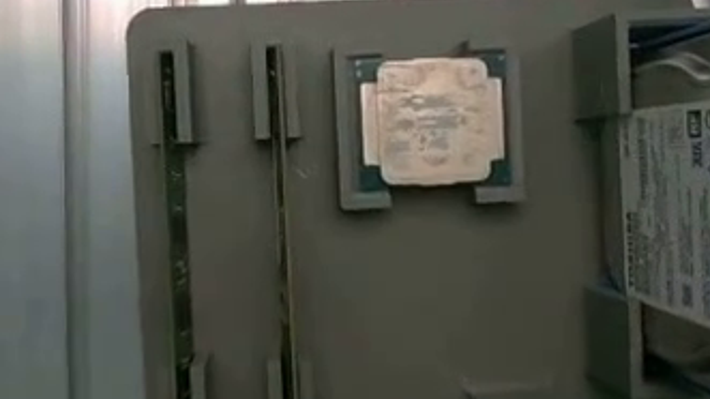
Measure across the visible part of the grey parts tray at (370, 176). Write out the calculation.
Real span ≈ 16.7 cm
Edge pixels: (140, 280), (601, 261)
Span in pixels = √((601 - 140)² + (280 - 261)²) = 461 px
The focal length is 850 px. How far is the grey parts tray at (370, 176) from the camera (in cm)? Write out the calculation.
Distance from the camera = focal length × real span / span in pixels = 850 × 16.7 / 461 = 30.8 cm
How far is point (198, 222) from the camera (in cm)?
30.3
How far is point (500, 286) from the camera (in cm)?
30.5
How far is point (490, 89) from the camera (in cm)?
29.2
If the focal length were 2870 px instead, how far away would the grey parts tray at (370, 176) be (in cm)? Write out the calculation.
Distance from the camera = focal length × real span / span in pixels = 2870 × 16.7 / 461 = 104.0 cm
